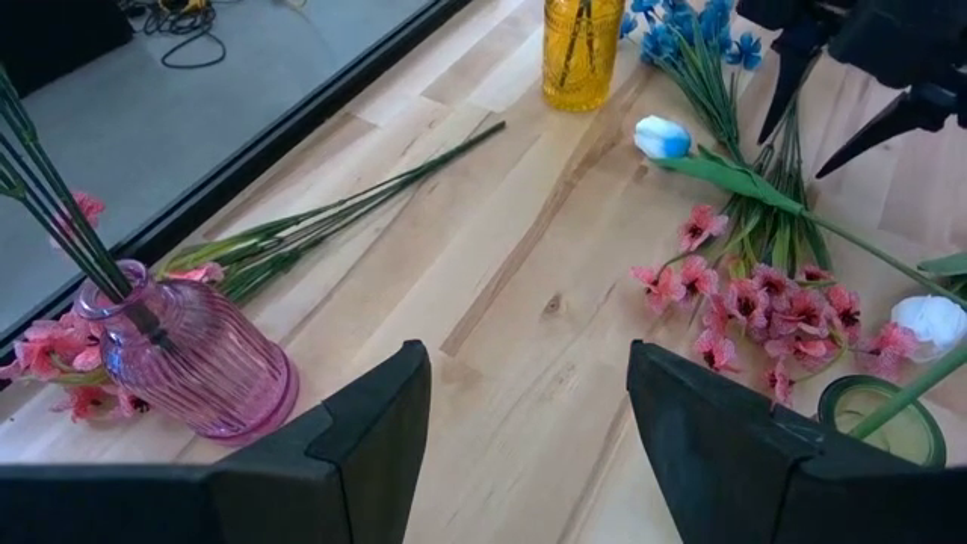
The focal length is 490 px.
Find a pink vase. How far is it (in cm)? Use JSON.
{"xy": [189, 355], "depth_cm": 21.9}
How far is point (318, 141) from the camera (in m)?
0.44
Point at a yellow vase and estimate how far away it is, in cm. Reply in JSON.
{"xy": [593, 52], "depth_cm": 40.4}
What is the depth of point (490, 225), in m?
0.38
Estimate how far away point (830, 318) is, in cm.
28.8
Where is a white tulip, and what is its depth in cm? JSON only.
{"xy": [662, 138], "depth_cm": 37.9}
